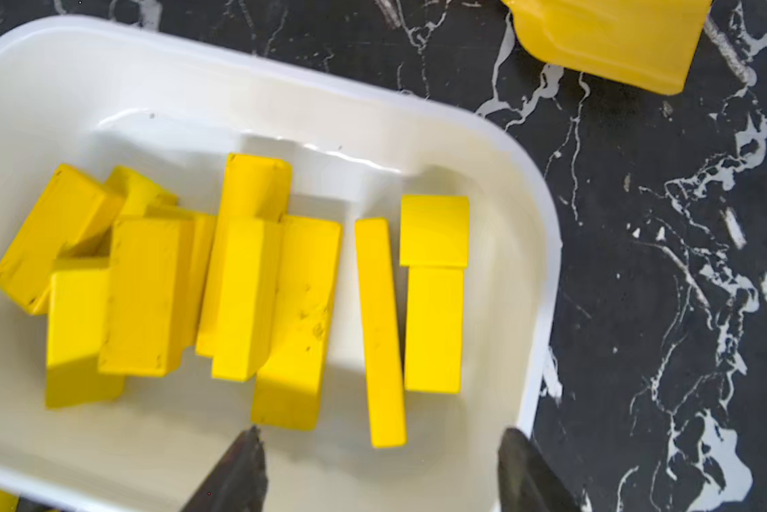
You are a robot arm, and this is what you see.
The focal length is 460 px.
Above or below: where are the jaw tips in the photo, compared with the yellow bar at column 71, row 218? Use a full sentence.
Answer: In the photo, the jaw tips are below the yellow bar at column 71, row 218.
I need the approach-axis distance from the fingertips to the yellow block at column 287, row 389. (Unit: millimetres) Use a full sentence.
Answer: In the pointing direction, the distance still to close between the jaws and the yellow block at column 287, row 389 is 84 mm.
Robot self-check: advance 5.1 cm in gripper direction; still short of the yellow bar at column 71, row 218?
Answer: yes
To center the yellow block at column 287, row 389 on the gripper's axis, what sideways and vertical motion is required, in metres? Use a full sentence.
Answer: The sideways and vertical offset from the gripper's axis to the yellow block at column 287, row 389 is 0.044 m to the left and 0.078 m down.
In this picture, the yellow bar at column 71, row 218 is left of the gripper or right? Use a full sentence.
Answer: Relative to my fingers, the yellow bar at column 71, row 218 is on my left.
